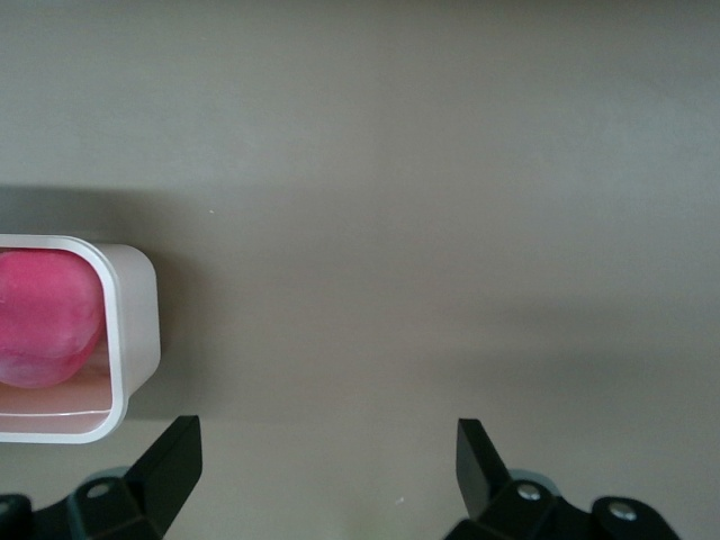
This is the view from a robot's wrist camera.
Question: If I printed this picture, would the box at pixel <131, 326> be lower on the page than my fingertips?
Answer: no

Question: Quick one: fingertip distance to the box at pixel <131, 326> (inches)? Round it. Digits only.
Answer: 17

